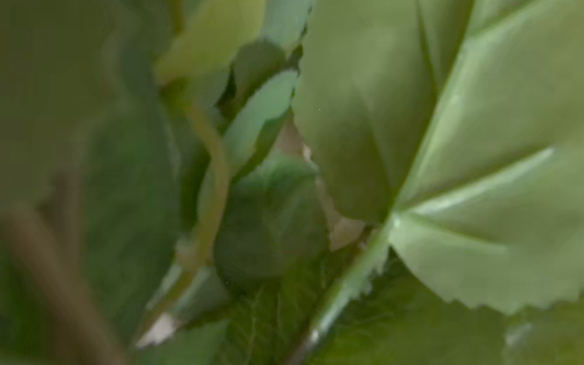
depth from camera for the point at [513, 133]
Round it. 10 centimetres.
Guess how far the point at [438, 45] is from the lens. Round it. 10 centimetres.
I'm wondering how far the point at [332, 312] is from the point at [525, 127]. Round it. 5 centimetres.
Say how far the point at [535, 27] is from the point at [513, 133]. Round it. 2 centimetres.
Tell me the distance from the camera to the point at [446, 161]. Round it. 10 centimetres.
